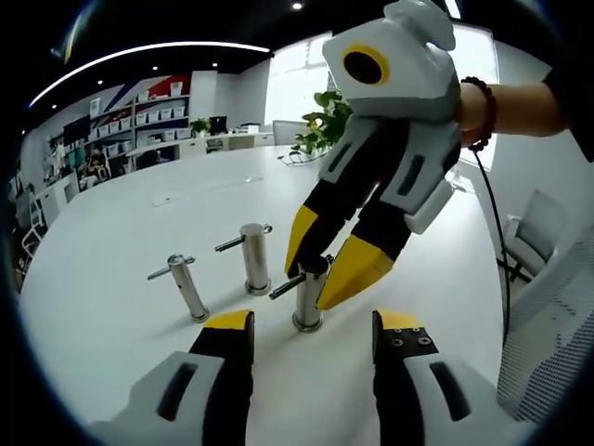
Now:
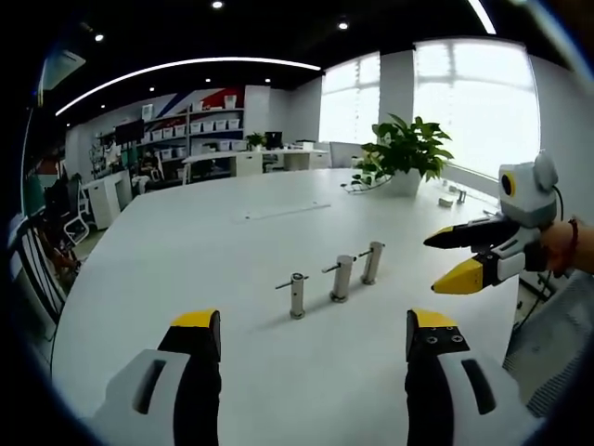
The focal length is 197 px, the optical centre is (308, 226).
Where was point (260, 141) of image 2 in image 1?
[204, 127]
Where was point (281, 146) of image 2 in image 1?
[226, 131]
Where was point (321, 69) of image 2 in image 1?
[270, 51]
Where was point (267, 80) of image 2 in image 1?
[214, 64]
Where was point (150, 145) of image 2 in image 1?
[97, 142]
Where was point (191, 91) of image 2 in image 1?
[138, 81]
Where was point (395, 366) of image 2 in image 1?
[351, 389]
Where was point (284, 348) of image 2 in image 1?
hidden
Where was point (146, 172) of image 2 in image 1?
[93, 171]
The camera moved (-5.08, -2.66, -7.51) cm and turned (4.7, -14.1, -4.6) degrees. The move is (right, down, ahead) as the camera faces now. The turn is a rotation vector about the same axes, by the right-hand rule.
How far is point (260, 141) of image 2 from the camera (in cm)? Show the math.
Same point in image 1: (204, 127)
Lens distortion: too large to triangulate
Depth by eye ≈ 313.1 cm
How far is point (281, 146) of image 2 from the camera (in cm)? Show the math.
Same point in image 1: (226, 131)
Lens distortion: too large to triangulate
Depth by eye ≈ 365.9 cm
